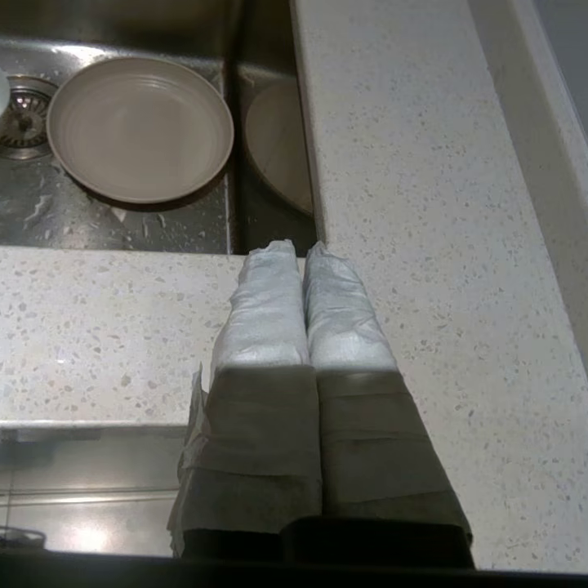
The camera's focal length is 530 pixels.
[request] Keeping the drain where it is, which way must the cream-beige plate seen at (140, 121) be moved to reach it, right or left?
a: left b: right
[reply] a
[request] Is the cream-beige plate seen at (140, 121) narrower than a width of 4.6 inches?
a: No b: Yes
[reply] a
